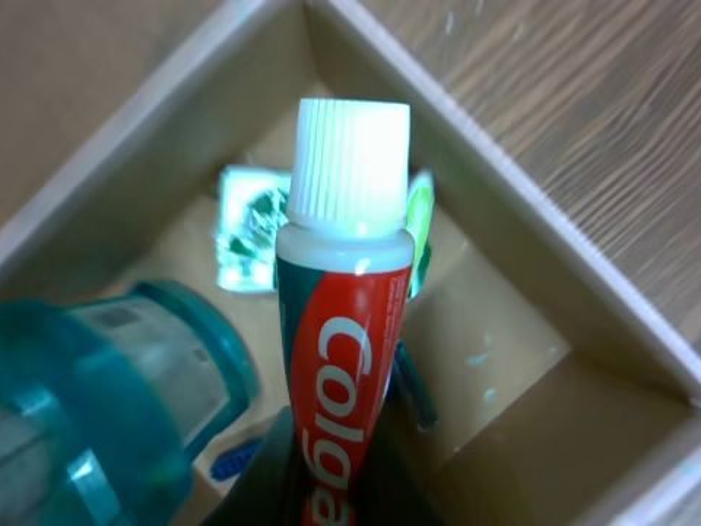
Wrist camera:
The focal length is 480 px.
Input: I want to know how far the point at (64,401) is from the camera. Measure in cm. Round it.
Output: About 11 cm
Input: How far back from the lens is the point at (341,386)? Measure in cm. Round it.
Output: About 7 cm
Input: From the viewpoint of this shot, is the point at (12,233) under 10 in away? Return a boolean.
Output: True
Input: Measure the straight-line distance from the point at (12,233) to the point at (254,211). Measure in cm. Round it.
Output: About 9 cm
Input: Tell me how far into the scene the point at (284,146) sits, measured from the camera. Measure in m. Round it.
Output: About 0.24 m
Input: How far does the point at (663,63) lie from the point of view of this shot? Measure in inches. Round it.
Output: About 9 in
